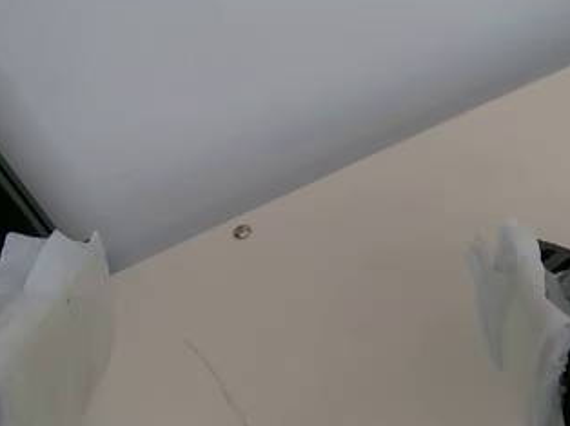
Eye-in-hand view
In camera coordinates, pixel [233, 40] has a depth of 53.1 cm.
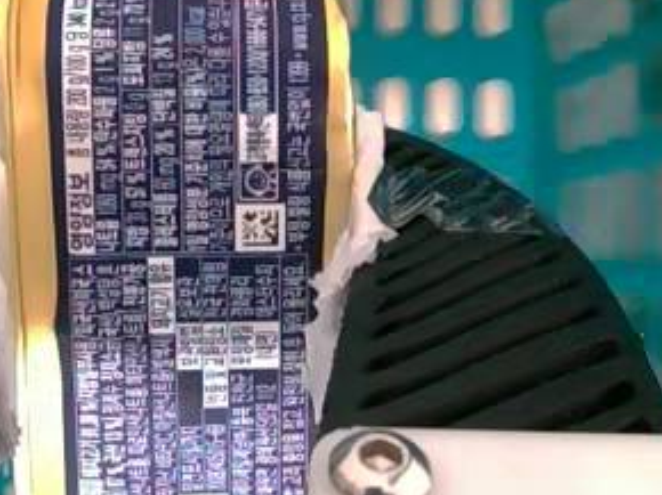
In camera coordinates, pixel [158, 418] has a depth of 12.1 cm.
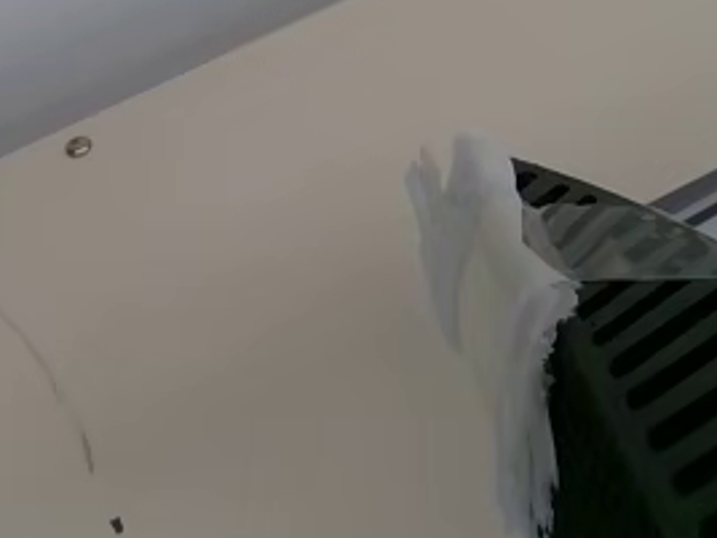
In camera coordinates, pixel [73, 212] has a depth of 48.4 cm.
